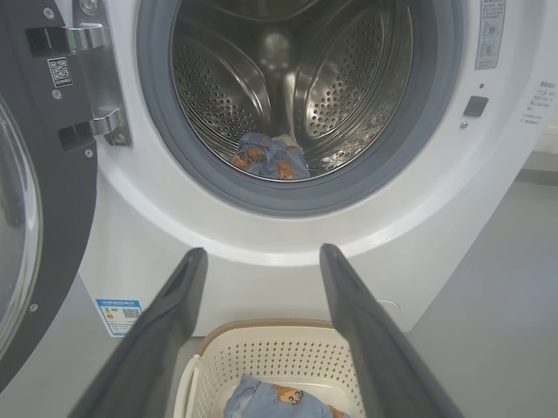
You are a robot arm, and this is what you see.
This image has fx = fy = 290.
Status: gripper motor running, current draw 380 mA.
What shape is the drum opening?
Round

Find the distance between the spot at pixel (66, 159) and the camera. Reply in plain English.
As far as I can tell, the spot at pixel (66, 159) is 9.2 inches from the camera.

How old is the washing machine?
I can't tell its age from the photo.

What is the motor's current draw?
380 mA

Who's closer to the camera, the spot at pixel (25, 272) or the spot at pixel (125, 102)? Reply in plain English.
Looking at the spot at pixel (25, 272) and the spot at pixel (125, 102), what sits nearer the lens is the spot at pixel (25, 272).

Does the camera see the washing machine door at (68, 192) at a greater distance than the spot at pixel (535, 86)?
No

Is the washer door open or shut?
The washer door is open.

